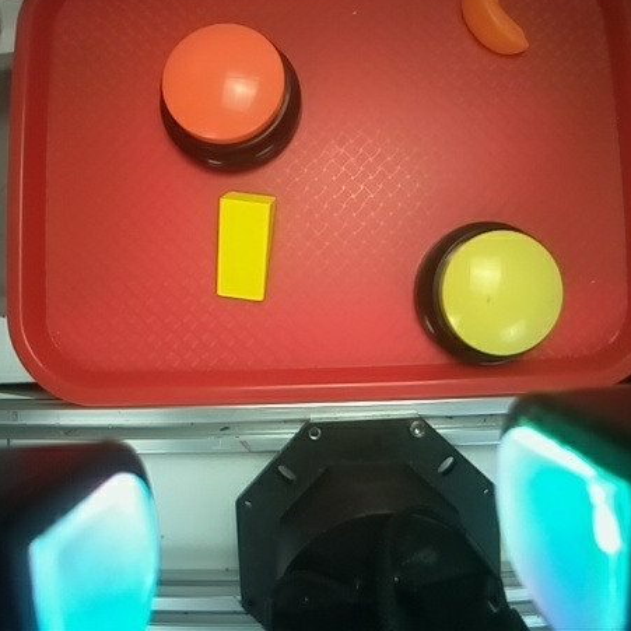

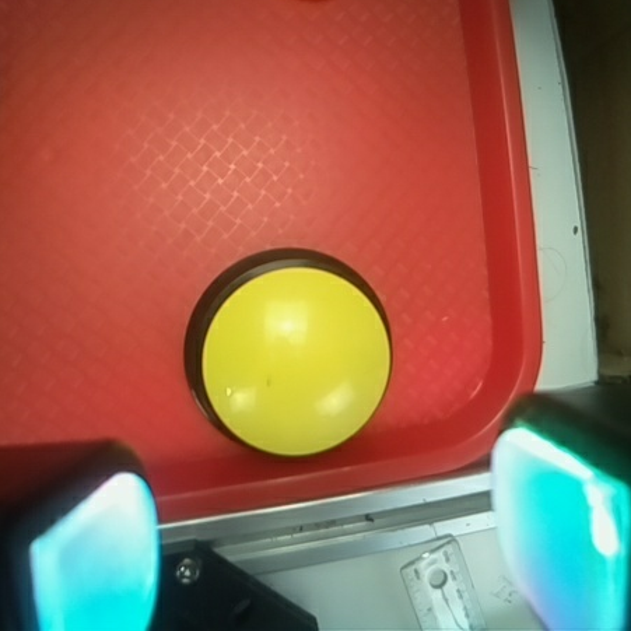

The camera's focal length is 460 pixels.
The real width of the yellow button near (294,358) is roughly 0.076 metres.
